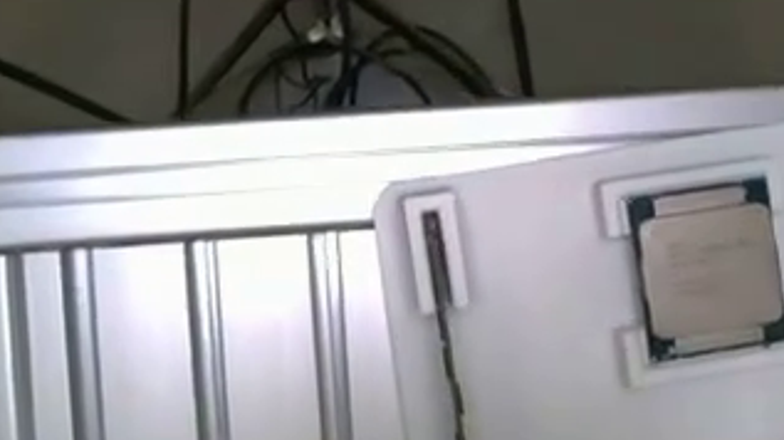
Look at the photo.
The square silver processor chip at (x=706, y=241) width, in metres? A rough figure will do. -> It's about 0.04 m across.
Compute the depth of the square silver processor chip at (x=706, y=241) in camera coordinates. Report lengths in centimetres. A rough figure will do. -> Around 30 cm.
